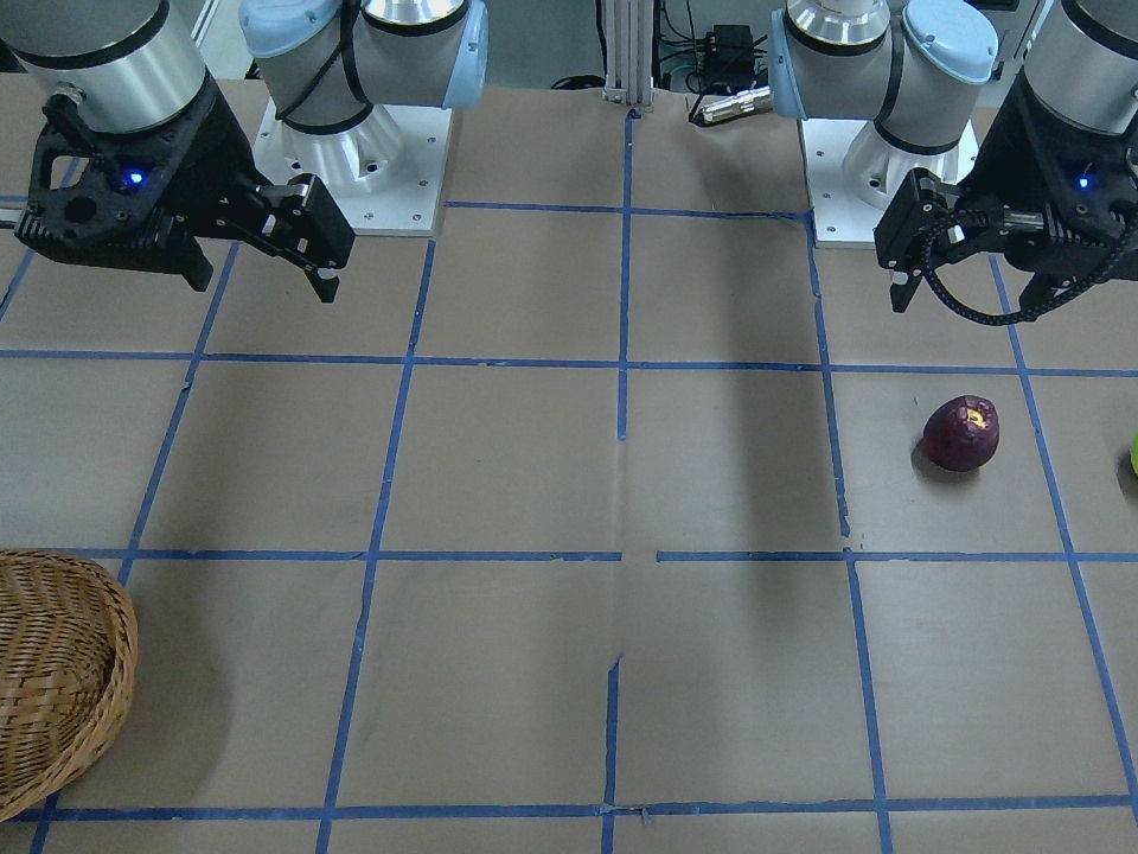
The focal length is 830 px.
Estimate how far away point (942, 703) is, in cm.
79.6
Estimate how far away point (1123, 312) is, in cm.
104.4
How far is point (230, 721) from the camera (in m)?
0.76
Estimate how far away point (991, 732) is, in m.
0.78
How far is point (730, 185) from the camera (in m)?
1.11
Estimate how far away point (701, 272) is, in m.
1.04
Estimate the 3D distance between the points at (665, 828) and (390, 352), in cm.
59.7
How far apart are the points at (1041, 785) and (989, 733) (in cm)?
6.1
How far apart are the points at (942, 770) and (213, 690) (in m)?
0.68
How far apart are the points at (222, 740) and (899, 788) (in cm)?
61.6
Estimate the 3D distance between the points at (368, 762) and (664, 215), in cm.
72.7
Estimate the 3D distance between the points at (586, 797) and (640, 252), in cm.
64.2
